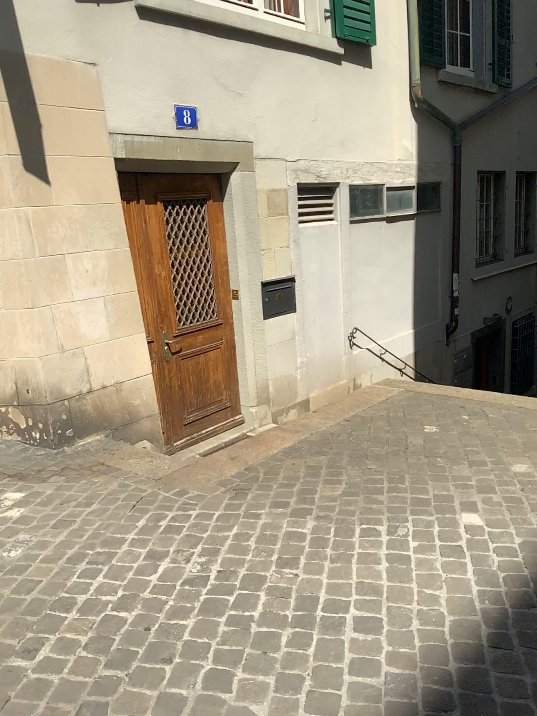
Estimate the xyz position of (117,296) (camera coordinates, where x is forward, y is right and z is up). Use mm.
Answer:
(4133, -1053, 411)

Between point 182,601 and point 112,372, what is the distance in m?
2.22

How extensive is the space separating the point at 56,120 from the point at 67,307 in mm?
1178

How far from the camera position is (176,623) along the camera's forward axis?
2049 mm

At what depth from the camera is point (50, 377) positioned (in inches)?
150

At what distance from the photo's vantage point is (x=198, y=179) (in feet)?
16.2

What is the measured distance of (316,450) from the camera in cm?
359

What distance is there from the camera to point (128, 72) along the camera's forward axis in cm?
415

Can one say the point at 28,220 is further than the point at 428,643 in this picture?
Yes

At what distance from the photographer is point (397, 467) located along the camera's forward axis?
324 cm

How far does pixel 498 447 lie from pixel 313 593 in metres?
1.78

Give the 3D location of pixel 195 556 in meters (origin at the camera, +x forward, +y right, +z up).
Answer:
(2.44, -0.30, -0.82)

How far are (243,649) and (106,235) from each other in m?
2.95

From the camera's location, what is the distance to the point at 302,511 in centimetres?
277

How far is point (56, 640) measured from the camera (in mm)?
1985

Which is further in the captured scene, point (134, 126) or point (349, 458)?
point (134, 126)

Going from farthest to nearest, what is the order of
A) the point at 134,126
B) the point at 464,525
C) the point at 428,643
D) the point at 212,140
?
the point at 212,140
the point at 134,126
the point at 464,525
the point at 428,643

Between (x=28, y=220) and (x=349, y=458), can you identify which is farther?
(x=28, y=220)

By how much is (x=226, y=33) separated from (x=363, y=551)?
4181 millimetres

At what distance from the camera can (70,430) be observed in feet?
12.8

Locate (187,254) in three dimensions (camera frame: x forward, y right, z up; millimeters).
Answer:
(4930, -679, 837)

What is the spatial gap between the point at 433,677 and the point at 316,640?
1.23 feet

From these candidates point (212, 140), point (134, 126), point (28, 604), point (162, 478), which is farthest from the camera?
point (212, 140)
